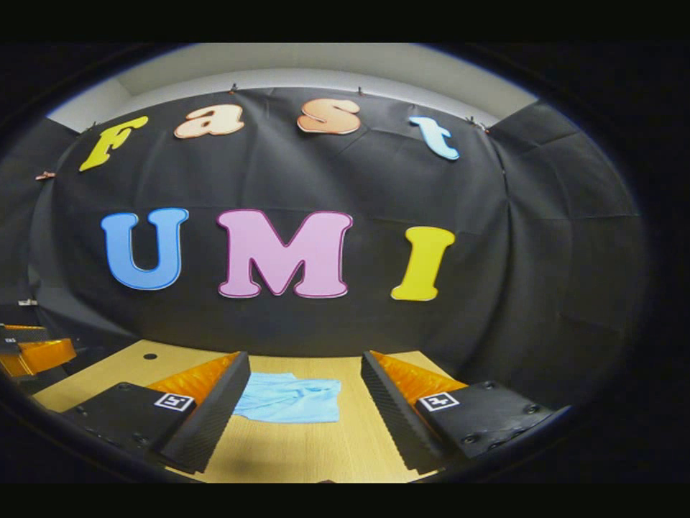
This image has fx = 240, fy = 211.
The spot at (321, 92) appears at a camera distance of 0.55m.
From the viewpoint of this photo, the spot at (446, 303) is 0.67m away.
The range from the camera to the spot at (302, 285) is 0.58m.
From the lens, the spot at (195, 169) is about 0.49m away.
